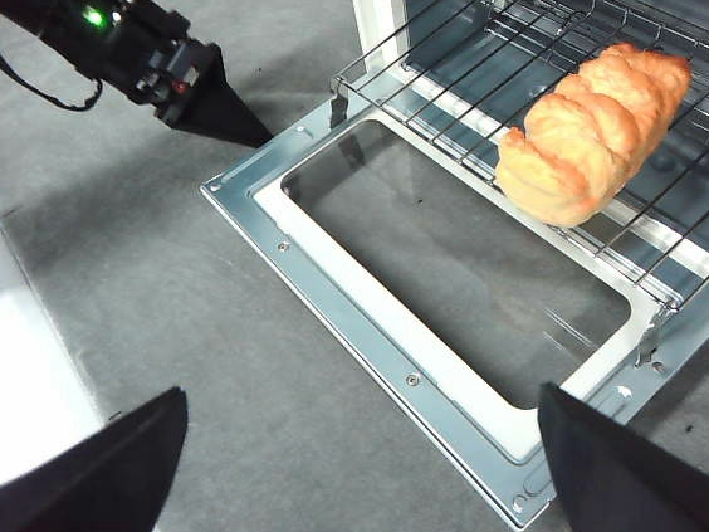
Q1. Please find the distance between the knobbly loaf at 593,123 and the gripper's fingertips. I need it in centimeters. Round it.
A1. 20 centimeters

